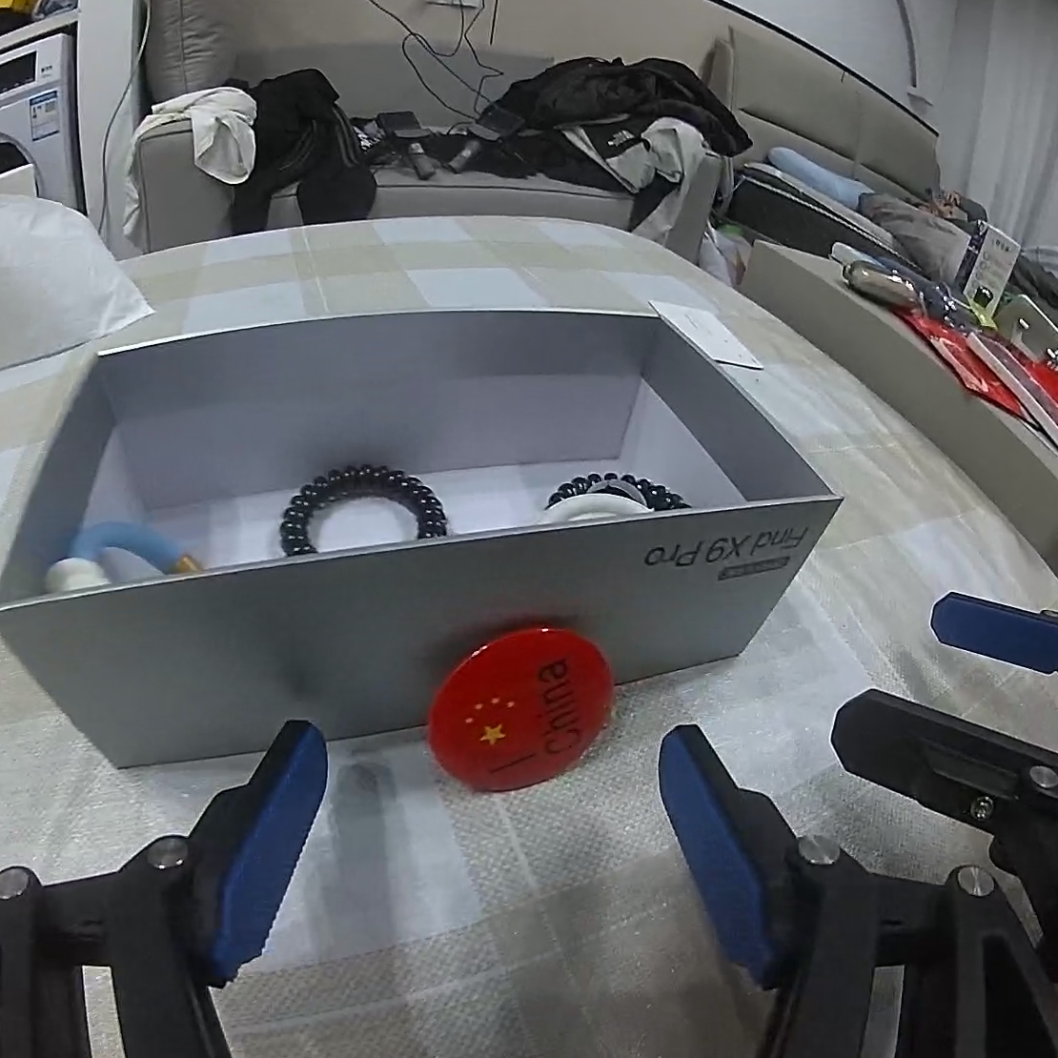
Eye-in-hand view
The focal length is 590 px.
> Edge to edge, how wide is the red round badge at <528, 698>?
0.041 m
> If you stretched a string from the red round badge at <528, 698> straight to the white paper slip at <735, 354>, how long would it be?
0.297 m
